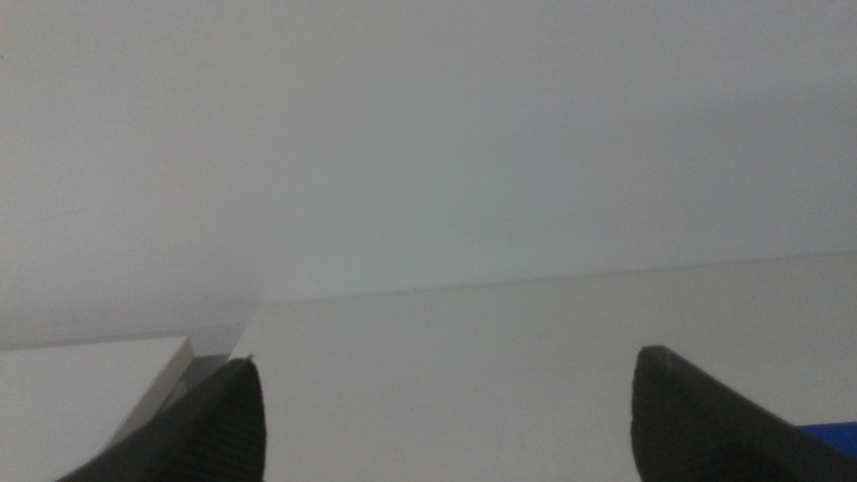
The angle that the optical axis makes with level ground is 20 degrees.
